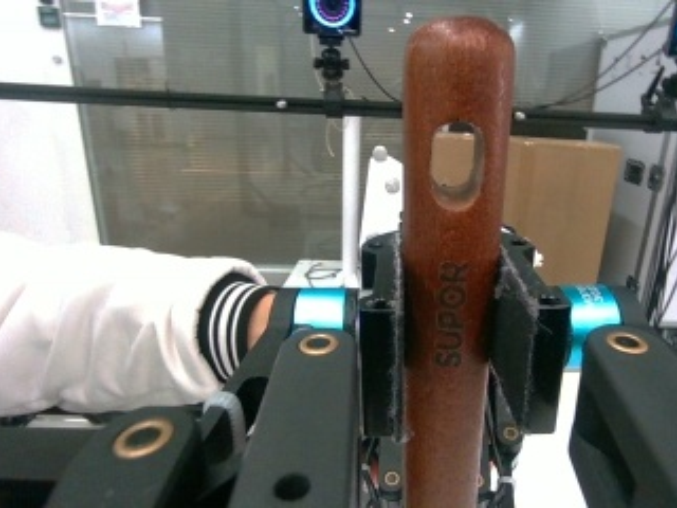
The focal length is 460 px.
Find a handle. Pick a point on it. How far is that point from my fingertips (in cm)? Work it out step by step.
Where the fingertips would meet: pixel (433, 279), depth ≈ 11.2 cm
Handle: pixel (460, 53), depth ≈ 7.7 cm
Ahead = object depth - fingertip depth = 7.7 - 11.2 = -3.5 cm
Right of the fingertips ≈ 0.2 cm
Down from the fingertips ≈ -4.0 cm
Distance = sqrt(ahead^2 + right^2 + down^2) = sqrt((-3.5)^2 + 0.2^2 + (-4.0)^2) = 5.3 cm
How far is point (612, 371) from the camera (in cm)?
6.3
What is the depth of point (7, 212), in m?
2.541
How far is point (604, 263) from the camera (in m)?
2.251
